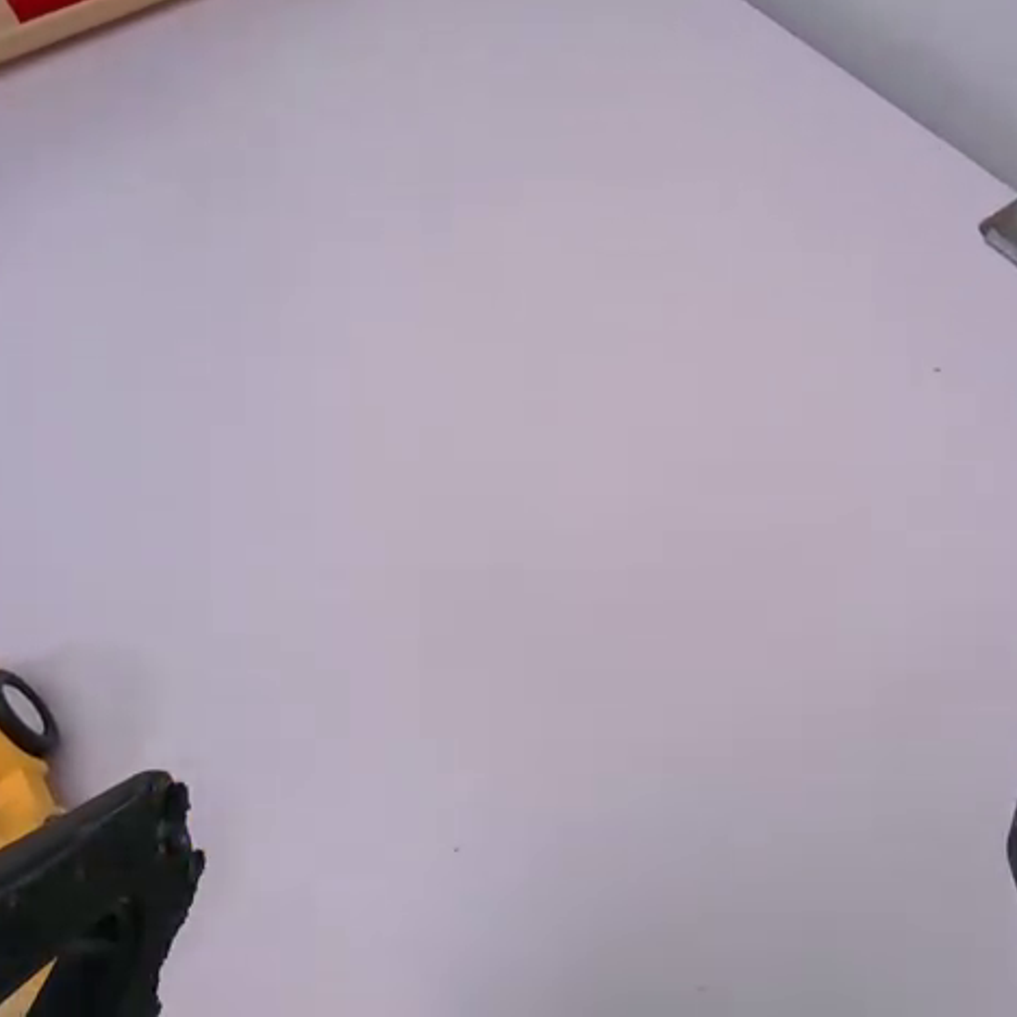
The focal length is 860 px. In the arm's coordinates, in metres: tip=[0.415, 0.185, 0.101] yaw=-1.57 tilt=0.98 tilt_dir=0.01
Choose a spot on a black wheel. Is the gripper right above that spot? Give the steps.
Black wheel: at (16, 707)
Where the gripper would land: (610, 919)
Gap right in the picture ≈ -0.160 m
Gap up in the picture ≈ 0.051 m
Picture right, in the arm's axes = (cos(yaw), sin(yaw)) = (cos(-1.57), sin(-1.57)) = (0.001, -1.000)
Picture up, in the arm's axes = (-sin(yaw), cos(yaw)) = (1.000, 0.001)
Move = gap right × picture right + gap up × picture up = -0.160 × (0.001, -1.000) + 0.051 × (1.000, 0.001) = (0.051, 0.160) m
Target = tip + move = (0.415, 0.185) + (0.051, 0.160) = (0.466, 0.345) m
Length of the move = √(0.051² + 0.160²) = 0.168 m
Lined up (within 0.02 m)? 0.168 ≥ 0.02, so no
